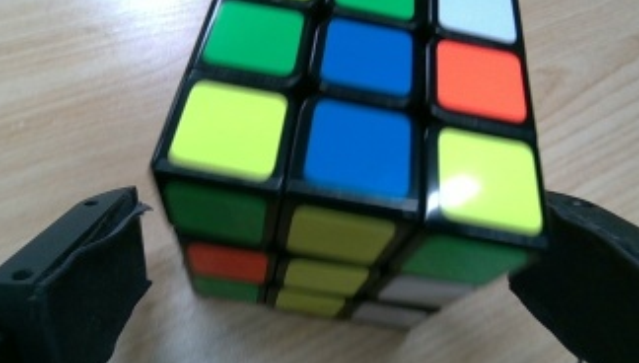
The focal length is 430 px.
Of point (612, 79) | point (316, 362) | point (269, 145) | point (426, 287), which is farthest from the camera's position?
point (612, 79)

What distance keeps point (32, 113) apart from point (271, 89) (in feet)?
0.32

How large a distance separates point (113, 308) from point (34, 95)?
8.6cm

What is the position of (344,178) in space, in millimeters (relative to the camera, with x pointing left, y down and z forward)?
(-3, 0, 56)

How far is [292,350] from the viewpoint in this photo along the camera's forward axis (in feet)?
0.33

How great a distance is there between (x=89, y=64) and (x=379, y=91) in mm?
111

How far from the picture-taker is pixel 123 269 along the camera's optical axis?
0.252 feet

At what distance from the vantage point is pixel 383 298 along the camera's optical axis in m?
0.09

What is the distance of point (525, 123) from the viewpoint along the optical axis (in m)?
0.07

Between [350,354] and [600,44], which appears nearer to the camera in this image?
[350,354]

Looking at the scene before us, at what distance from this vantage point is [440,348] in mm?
107

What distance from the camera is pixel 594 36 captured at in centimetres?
18.5

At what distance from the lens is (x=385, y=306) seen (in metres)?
0.09

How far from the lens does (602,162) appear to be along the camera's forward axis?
149 millimetres

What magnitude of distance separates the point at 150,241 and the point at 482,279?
0.259 feet

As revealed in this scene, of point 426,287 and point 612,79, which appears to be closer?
point 426,287

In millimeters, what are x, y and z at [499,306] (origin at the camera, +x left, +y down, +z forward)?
(-47, 33, 116)

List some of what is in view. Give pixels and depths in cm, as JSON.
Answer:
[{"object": "cube", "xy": [350, 143], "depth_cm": 5.9}]
